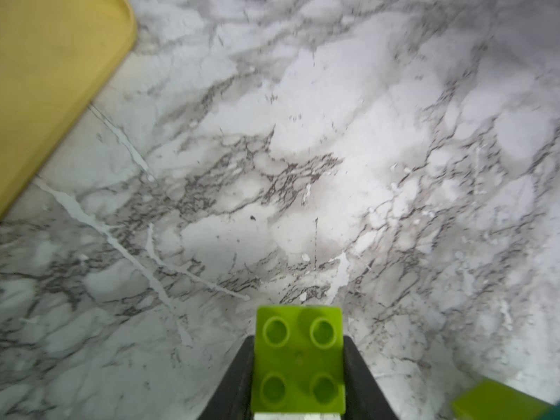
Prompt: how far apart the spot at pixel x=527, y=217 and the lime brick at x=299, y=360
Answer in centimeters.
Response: 21.1 cm

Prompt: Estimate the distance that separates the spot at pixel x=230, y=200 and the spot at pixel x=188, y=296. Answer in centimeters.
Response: 6.0 cm

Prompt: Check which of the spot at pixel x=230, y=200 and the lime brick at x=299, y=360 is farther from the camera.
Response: the spot at pixel x=230, y=200

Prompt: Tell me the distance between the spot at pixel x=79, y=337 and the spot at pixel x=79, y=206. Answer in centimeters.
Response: 7.0 cm

